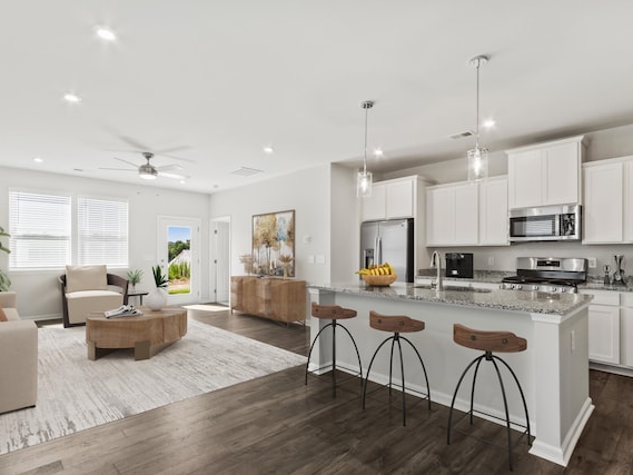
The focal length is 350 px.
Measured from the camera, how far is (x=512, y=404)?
2631mm

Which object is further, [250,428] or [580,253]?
[580,253]

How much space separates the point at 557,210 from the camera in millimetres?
4175

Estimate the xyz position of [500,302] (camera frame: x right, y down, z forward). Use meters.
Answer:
(1.26, 0.44, 2.42)

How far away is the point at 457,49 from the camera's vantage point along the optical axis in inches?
98.2

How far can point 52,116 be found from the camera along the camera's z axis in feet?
12.4

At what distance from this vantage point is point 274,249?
6.72m

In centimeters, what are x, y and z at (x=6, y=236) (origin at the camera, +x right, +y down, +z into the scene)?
(-531, -2, 598)

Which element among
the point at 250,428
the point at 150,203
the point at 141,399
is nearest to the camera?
the point at 250,428

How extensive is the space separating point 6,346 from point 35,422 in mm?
622

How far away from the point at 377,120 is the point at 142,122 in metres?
2.64

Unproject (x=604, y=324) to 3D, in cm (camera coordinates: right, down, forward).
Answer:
(301, 91, 370)

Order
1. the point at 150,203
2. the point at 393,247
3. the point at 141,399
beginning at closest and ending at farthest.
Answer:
the point at 141,399, the point at 393,247, the point at 150,203

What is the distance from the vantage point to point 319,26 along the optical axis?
225 centimetres

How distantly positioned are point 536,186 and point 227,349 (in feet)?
14.3

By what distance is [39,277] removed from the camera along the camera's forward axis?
20.9ft

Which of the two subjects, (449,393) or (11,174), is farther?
(11,174)

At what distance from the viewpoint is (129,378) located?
3512 mm

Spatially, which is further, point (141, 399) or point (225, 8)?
point (141, 399)

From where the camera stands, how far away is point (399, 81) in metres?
2.98

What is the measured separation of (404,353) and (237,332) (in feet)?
10.1

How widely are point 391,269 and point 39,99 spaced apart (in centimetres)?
375

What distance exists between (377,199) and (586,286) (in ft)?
9.96
